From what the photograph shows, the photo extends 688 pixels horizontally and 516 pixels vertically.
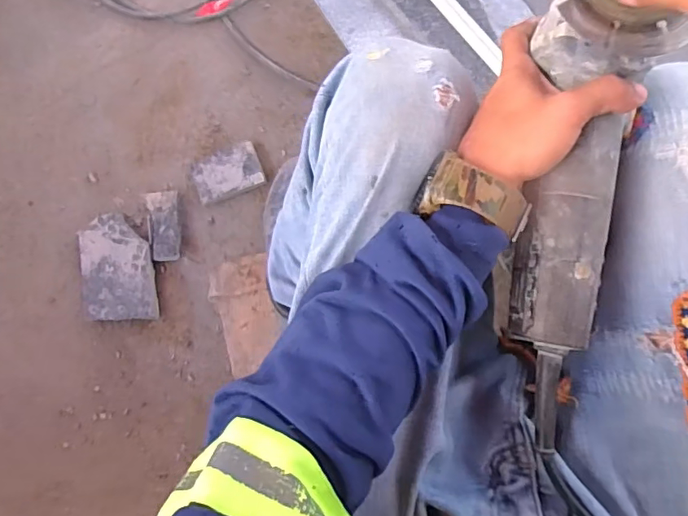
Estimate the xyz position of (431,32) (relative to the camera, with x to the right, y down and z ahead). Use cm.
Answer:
(11.3, -29.5, 65.1)

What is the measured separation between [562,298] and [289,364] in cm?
17.2

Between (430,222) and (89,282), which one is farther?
(89,282)

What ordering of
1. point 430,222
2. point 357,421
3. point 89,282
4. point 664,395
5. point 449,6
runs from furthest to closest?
point 89,282 → point 449,6 → point 664,395 → point 430,222 → point 357,421

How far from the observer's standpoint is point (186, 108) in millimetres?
858

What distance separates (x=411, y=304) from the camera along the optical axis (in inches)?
12.02

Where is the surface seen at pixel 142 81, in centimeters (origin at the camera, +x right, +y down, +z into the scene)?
(-35.4, -31.1, 85.2)

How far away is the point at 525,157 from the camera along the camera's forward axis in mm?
314

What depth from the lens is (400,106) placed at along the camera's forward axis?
1.158ft

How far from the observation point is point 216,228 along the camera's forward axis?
856 mm

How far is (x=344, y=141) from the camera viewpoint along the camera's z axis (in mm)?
373

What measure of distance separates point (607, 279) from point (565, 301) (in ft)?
0.212

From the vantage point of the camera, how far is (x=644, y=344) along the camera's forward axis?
1.179ft

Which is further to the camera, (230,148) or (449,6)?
(230,148)

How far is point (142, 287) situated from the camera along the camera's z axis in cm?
81.4

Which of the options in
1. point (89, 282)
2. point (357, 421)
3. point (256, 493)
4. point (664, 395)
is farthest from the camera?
point (89, 282)

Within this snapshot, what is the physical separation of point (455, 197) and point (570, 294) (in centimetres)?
9.4

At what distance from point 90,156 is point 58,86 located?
0.478ft

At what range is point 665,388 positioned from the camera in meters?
0.355

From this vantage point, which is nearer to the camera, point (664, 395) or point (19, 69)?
point (664, 395)

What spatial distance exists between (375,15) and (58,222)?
2.020 ft

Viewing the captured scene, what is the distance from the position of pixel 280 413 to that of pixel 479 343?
0.634ft

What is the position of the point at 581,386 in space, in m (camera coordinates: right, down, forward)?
(0.160, 0.085, 0.367)
